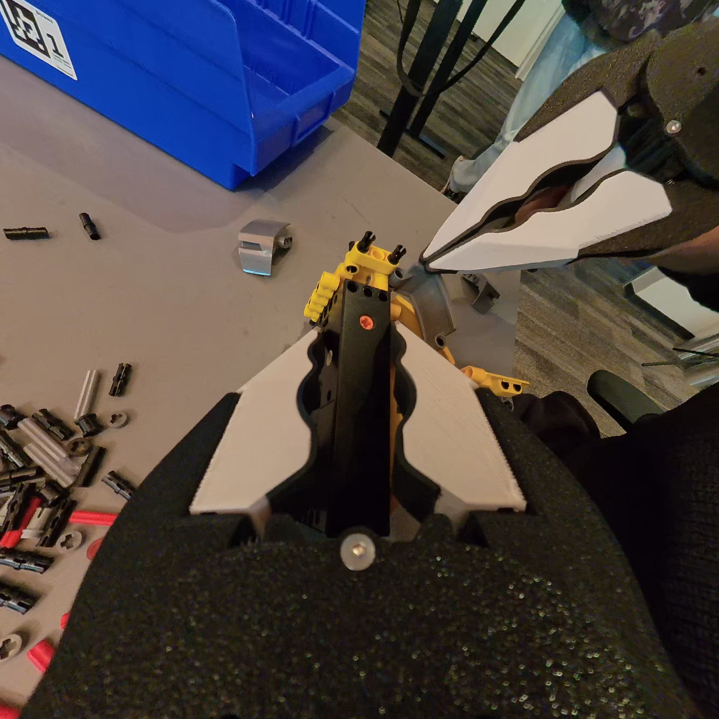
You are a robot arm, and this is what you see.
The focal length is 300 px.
> Checking: how far is the black beam at <363, 373> from my camera right now, in inches?
5.0 inches.
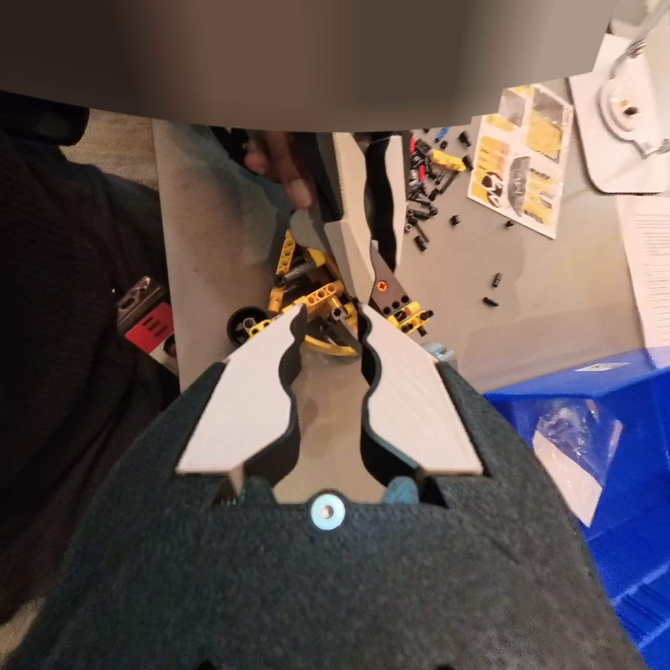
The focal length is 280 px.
> Checking: how far is the picture sheet at <518, 170> from my camera right now, in inches?
13.1 inches.
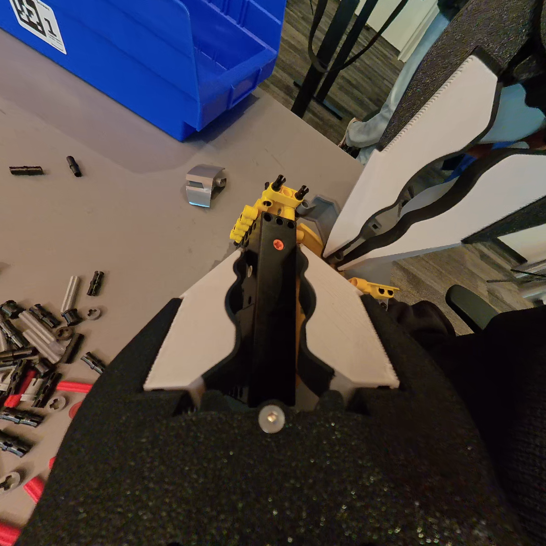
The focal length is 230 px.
> Checking: how far is the blue bin at <148, 59> from my camera right now, in inches?
7.0 inches.
